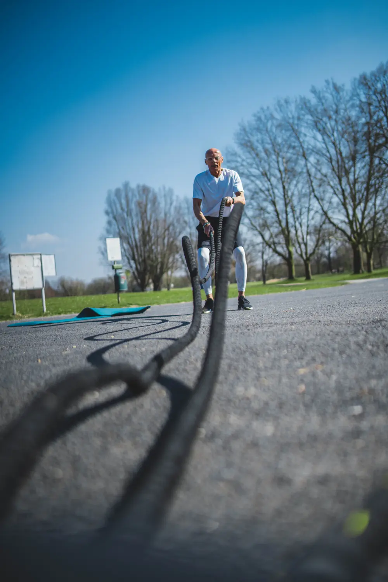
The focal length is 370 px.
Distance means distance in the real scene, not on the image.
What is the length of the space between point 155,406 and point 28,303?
2118cm

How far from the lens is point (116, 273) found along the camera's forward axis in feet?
49.4

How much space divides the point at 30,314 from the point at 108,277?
1760 inches

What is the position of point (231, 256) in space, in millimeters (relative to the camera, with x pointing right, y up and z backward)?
(212, 199, -2123)

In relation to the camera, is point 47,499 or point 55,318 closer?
point 47,499

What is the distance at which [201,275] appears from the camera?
17.2 ft

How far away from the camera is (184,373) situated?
1777 mm

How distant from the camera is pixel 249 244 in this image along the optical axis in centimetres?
3644

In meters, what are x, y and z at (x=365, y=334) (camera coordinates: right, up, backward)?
(1.04, -0.26, -2.24)

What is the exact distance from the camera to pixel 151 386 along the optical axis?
5.15 feet

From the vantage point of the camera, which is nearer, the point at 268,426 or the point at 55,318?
the point at 268,426

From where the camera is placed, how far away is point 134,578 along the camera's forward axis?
693mm

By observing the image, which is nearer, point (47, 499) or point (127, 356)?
point (47, 499)

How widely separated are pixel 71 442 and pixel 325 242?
110ft

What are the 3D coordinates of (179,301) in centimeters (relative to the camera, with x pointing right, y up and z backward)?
(-51, -36, -1309)

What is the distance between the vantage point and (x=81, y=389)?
0.99 meters

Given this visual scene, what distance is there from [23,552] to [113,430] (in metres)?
0.51

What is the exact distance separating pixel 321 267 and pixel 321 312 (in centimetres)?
7448

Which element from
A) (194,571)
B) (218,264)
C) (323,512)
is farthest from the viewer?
(218,264)

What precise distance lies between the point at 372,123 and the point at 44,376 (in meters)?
26.2

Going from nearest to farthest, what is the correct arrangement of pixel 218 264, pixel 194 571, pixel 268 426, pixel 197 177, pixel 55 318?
pixel 194 571 → pixel 268 426 → pixel 218 264 → pixel 197 177 → pixel 55 318

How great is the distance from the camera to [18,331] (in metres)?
5.37

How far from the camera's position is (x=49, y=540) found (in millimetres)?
845
